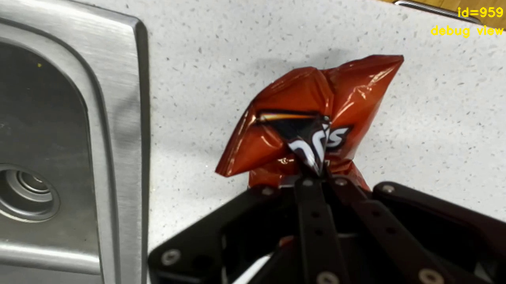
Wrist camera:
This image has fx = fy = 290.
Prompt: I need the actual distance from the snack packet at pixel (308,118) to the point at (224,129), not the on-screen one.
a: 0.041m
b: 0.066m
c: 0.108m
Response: c

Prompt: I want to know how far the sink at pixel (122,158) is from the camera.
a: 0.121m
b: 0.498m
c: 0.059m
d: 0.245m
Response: d

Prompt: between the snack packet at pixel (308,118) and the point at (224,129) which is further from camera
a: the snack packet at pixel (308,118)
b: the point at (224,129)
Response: b

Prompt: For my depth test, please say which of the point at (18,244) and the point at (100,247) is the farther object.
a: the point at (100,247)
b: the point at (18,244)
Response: b

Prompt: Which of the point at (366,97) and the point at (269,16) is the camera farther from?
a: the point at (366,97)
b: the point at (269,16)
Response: b

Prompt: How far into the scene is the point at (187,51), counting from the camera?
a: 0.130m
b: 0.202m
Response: b

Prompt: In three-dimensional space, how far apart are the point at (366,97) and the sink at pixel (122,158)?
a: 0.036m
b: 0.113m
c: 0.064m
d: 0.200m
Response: d

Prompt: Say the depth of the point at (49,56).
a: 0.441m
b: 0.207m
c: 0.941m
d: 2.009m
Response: b

